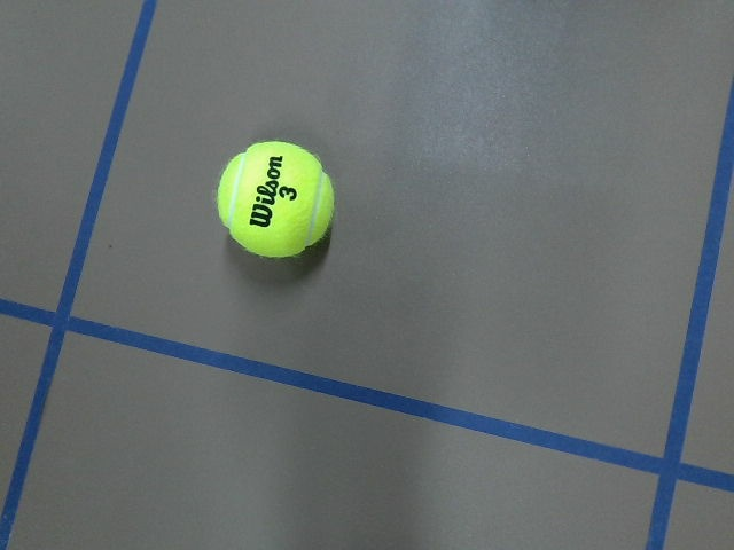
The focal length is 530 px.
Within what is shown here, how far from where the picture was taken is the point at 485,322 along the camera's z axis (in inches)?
13.26

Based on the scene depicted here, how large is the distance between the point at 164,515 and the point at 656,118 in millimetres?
409

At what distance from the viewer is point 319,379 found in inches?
13.49

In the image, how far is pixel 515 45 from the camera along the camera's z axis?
35.1 centimetres

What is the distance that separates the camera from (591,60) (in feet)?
1.133

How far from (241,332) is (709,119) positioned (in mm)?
331

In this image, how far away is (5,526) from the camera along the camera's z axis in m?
0.354

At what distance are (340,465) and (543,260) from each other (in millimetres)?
184

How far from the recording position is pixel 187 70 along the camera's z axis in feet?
1.218

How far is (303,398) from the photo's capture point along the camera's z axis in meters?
0.343

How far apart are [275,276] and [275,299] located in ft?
0.050

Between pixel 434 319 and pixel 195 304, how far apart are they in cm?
15.9

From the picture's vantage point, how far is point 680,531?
315 mm

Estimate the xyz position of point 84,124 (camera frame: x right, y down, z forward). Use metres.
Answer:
(-0.201, -0.106, 0.375)

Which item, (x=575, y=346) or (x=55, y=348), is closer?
(x=575, y=346)

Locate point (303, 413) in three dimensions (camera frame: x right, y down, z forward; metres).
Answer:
(-0.041, 0.091, 0.342)

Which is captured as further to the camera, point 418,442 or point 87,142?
point 87,142

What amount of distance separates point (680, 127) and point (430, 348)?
21.3 centimetres

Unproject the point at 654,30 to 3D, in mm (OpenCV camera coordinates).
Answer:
(187, -158, 343)

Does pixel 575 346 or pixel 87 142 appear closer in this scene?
pixel 575 346

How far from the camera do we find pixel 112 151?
14.59 inches
